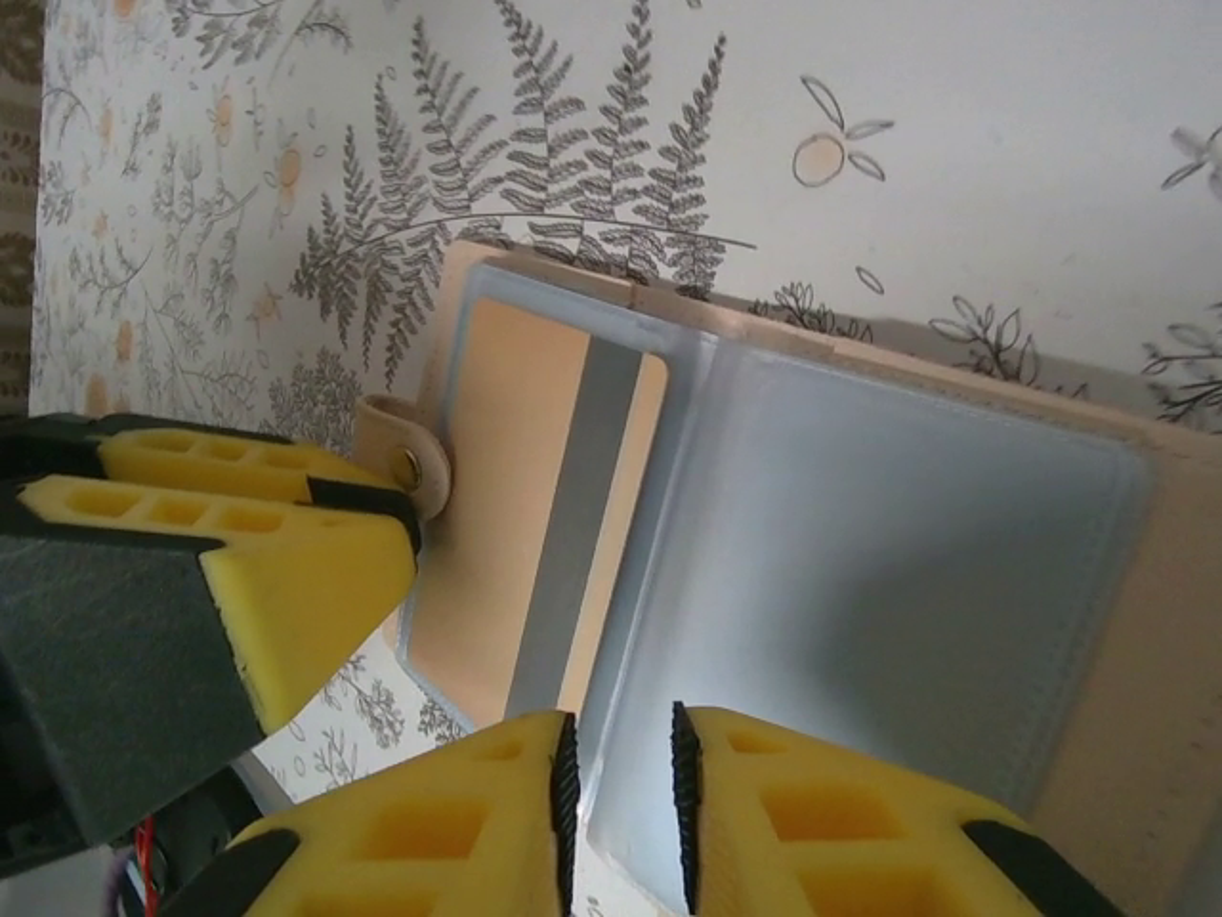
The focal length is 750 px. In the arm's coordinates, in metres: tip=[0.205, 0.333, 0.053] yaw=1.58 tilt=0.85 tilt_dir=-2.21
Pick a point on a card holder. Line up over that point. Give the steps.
Card holder: pixel (898, 575)
Where the gripper would land: (760, 688)
Error right in the picture ≈ 0.022 m
Error up in the picture ≈ 0.020 m
Picture right, in the arm's axes = (cos(yaw), sin(yaw)) = (cos(1.58), sin(1.58)) = (-0.009, 1.000)
Picture up, in the arm's axes = (-sin(yaw), cos(yaw)) = (-1.000, -0.009)
Move = error right × picture right + error up × picture up = 0.022 × (-0.009, 1.000) + 0.020 × (-1.000, -0.009) = (-0.020, 0.022) m
Goal = tip + move = (0.205, 0.333) + (-0.020, 0.022) = (0.185, 0.355) m
Length of the move = √((-0.020)² + 0.022²) = 0.030 m
Lined up to begin with (within 0.02 m)? 0.030 ≥ 0.02, so no
